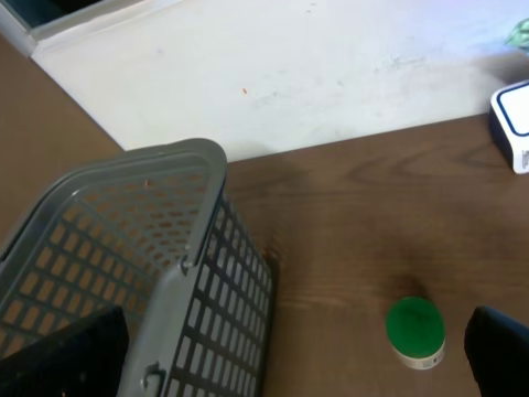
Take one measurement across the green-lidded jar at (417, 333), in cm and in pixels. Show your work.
Real span ≈ 6.4 cm
Edges: (387, 333), (444, 333)
Span in the image = 444 - 387 = 57 px
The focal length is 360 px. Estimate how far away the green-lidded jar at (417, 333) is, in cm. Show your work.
Distance = focal length · real span / span in the image = 360 · 6.4 / 57 = 40.4 cm
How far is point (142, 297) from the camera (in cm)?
61.6
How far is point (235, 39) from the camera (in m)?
0.593
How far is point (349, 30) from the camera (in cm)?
56.2
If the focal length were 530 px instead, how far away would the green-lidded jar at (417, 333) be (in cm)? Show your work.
Distance = focal length · real span / span in the image = 530 · 6.4 / 57 = 59.5 cm
